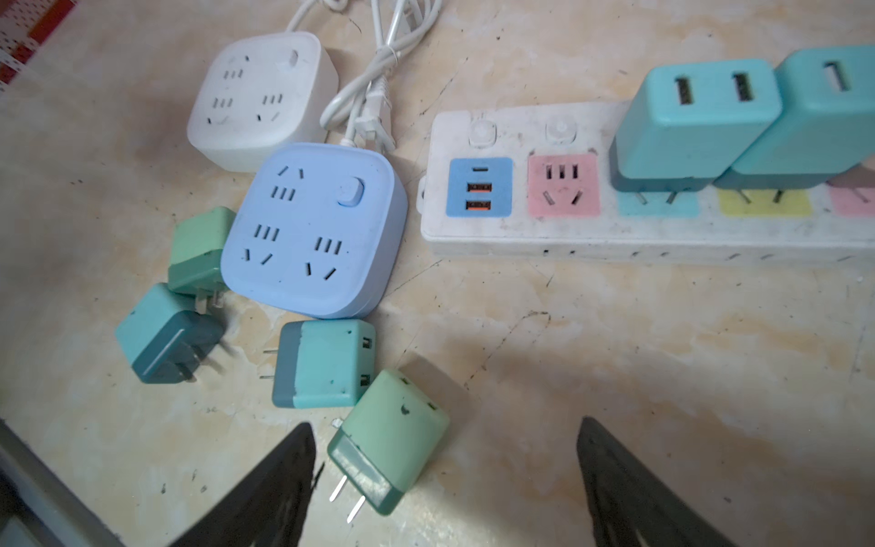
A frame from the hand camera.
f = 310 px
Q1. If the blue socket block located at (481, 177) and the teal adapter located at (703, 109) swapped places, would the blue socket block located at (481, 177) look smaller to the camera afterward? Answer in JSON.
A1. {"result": "no"}

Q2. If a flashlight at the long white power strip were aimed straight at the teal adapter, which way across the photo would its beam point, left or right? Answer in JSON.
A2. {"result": "right"}

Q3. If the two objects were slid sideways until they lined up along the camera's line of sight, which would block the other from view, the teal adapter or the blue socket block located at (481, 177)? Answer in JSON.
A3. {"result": "the teal adapter"}

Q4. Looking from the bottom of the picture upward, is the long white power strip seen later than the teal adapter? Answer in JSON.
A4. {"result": "no"}

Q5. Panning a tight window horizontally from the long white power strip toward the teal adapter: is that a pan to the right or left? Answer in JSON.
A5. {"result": "right"}

